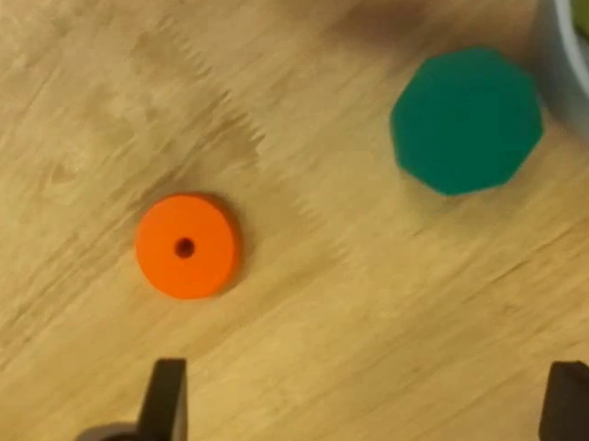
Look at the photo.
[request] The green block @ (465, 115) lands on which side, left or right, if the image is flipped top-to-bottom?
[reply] Right
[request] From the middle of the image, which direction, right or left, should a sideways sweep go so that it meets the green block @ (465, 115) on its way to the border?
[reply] Right
